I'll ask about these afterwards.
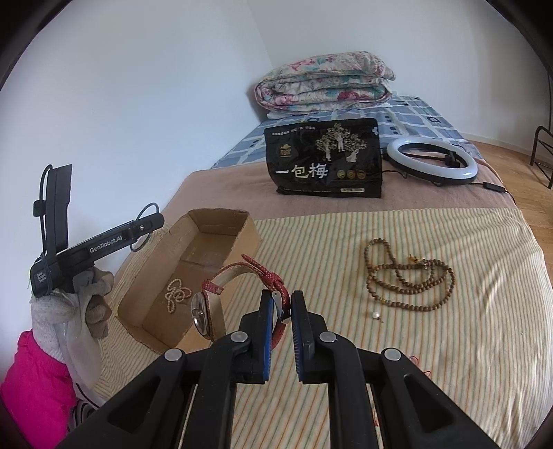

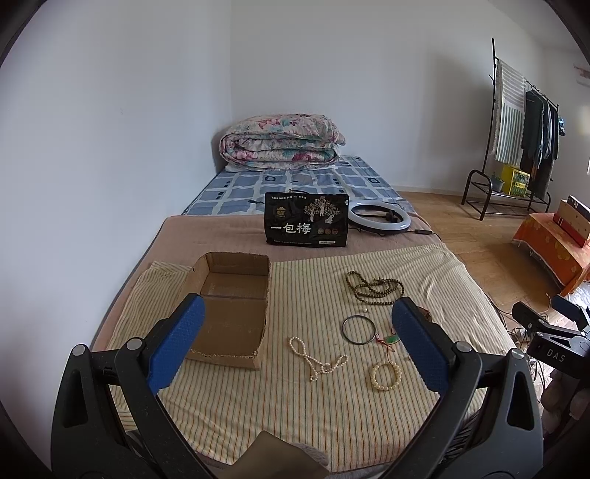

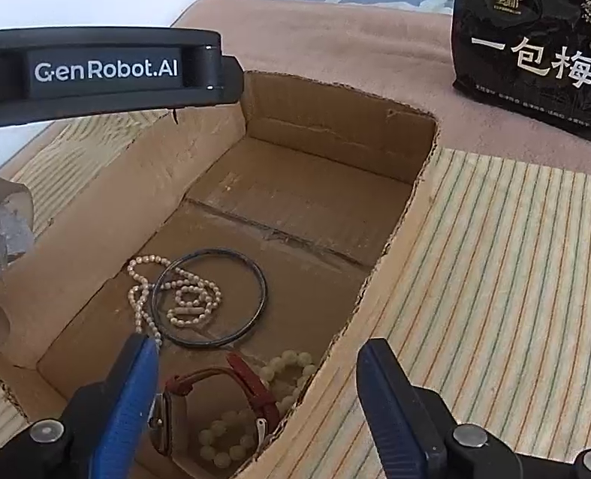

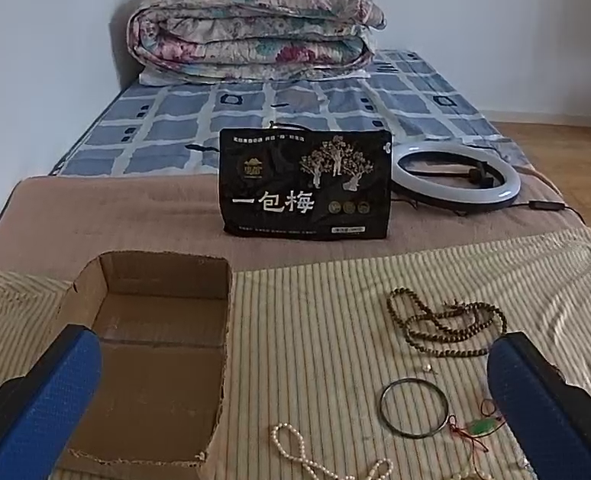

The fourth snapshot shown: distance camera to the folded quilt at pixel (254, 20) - 122.0 cm
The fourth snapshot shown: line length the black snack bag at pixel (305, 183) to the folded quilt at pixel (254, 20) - 80.6 cm
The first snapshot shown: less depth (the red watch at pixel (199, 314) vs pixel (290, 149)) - The red watch at pixel (199, 314)
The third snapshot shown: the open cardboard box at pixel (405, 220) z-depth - 22.1 cm
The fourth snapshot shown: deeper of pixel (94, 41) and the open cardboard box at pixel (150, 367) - Pixel (94, 41)
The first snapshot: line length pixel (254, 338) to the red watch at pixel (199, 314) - 6.0 cm
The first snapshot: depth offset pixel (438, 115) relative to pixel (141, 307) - 36.0 cm
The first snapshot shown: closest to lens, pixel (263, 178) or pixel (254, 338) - Pixel (254, 338)
